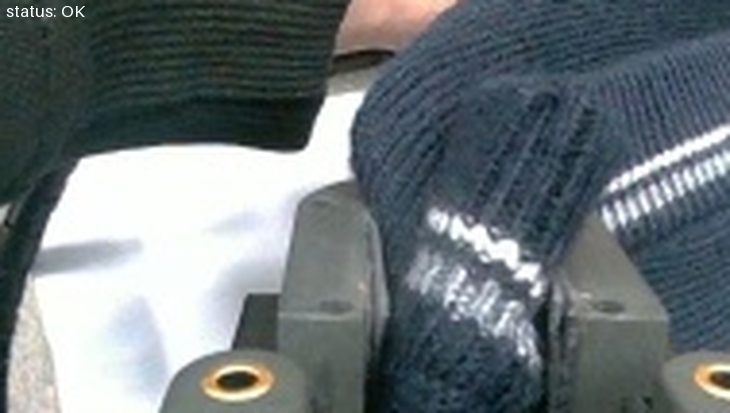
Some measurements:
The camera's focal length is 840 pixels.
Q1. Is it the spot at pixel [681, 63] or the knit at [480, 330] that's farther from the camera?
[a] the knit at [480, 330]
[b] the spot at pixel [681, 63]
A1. b

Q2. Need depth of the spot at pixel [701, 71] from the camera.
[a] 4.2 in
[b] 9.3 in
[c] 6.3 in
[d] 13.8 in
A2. c

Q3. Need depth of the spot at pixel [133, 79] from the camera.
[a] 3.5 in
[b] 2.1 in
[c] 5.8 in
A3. c

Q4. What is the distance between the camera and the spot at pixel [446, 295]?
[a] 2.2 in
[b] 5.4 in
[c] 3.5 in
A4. c

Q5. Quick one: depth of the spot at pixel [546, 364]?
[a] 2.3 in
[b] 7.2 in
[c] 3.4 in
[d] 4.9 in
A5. c

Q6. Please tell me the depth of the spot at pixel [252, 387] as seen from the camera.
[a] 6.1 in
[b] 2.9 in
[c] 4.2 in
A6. b

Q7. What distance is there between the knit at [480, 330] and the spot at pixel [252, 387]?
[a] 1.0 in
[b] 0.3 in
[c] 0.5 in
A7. a

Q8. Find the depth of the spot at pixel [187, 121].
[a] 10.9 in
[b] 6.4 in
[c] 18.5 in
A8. b

